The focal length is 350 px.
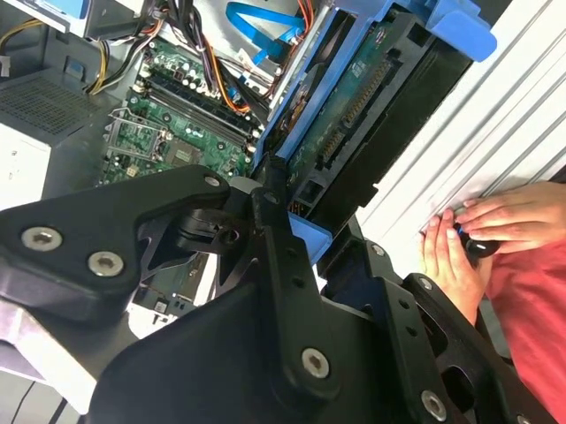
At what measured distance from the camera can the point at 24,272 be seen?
0.197ft

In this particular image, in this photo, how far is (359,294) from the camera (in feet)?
0.38

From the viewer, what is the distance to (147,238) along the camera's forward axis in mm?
92

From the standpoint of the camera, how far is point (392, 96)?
103mm

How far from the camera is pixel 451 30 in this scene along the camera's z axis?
0.09 m

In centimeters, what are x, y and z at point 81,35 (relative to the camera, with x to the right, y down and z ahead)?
(-15.0, -13.1, 26.1)

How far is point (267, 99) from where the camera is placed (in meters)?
0.38

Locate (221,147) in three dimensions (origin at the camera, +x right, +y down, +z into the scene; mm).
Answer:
(-78, -81, 458)

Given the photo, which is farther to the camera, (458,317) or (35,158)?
(35,158)

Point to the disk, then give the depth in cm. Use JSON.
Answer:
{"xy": [354, 107], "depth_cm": 11.3}

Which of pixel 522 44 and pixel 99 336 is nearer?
pixel 99 336

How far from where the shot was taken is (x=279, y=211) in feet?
0.38

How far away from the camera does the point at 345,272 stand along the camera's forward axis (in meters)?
0.13

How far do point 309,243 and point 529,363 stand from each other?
2.446 ft

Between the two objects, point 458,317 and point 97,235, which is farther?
point 458,317

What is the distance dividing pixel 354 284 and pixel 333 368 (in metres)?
0.06

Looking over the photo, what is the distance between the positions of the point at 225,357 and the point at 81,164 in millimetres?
417

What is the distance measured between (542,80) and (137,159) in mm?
518
